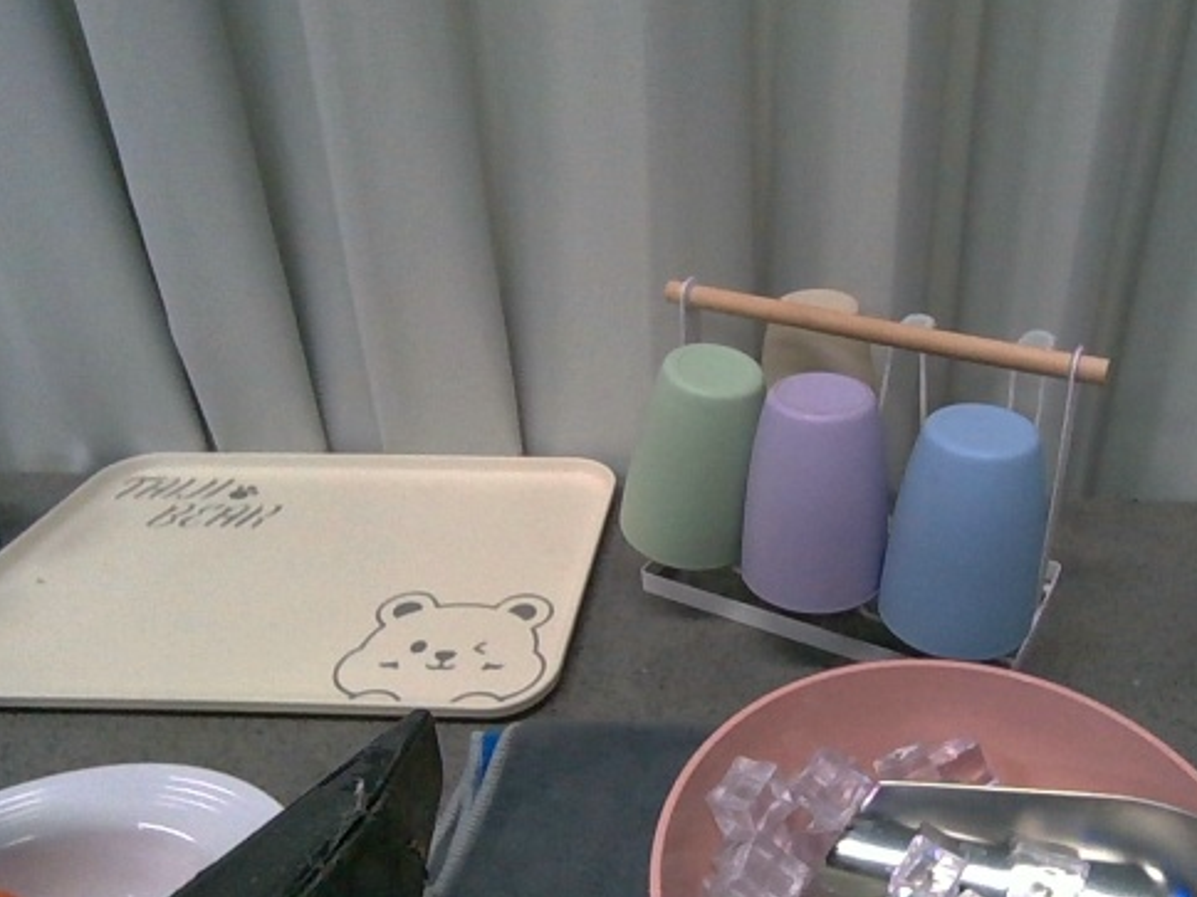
- approx. length of the green cup at 683,492: 12.2 cm
- the green cup at 683,492 z-depth: 51.8 cm
- foreground pick, the plate at 95,843 vs the metal scoop: The metal scoop
